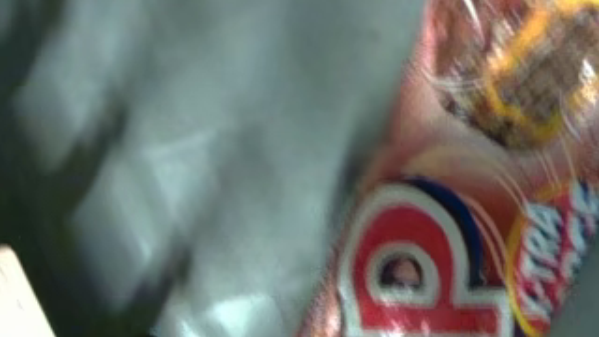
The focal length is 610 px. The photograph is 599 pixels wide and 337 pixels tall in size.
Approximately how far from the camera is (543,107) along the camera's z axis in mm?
88

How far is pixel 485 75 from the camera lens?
0.296 ft

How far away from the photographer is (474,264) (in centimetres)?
9.7

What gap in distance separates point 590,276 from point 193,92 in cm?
8.8

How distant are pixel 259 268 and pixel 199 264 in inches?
0.54

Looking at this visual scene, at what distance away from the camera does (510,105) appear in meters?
0.09

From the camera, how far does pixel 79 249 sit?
0.14 m

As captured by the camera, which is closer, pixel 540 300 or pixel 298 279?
pixel 540 300

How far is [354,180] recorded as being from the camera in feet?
0.41

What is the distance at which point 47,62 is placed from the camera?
0.456 ft

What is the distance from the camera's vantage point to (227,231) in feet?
0.45

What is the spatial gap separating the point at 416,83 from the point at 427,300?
36 mm

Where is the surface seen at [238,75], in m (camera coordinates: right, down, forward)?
(-0.012, -0.019, 0.128)

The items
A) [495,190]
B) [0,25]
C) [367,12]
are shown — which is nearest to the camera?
[495,190]

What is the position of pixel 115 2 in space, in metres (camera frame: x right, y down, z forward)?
(-0.037, -0.035, 0.134)

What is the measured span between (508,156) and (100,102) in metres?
0.09

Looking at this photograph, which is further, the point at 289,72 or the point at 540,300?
the point at 289,72

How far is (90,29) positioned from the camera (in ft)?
0.45

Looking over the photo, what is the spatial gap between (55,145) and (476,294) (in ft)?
0.31

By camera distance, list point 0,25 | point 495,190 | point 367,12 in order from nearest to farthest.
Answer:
1. point 495,190
2. point 367,12
3. point 0,25

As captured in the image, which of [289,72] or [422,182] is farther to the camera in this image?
[289,72]

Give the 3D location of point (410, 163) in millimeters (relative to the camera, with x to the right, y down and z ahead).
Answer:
(18, -1, 98)

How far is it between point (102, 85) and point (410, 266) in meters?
0.08
